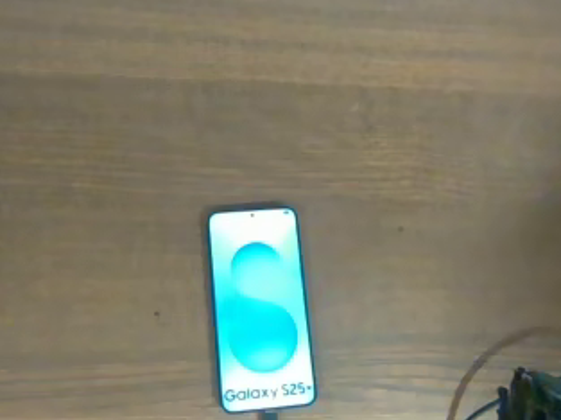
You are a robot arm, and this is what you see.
| the phone width (real) (centimetres) | 8 |
| real length of the phone (centimetres) | 16 |
